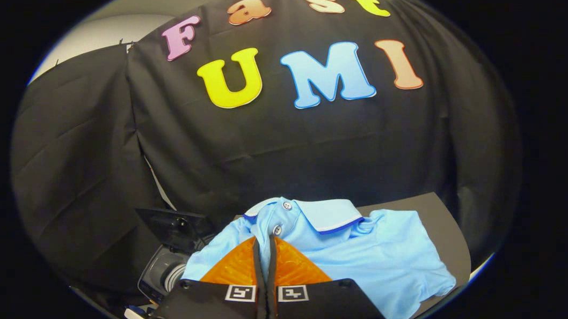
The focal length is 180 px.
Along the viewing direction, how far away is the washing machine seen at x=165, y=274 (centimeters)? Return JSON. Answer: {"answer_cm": 39.0}
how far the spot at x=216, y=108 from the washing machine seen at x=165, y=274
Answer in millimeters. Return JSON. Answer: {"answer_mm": 887}
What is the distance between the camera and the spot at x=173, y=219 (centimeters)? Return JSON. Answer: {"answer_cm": 37.6}
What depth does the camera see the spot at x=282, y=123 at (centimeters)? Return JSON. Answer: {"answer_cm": 79.5}
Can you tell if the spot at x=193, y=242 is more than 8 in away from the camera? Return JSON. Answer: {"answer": true}
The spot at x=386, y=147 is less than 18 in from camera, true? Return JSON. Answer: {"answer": false}
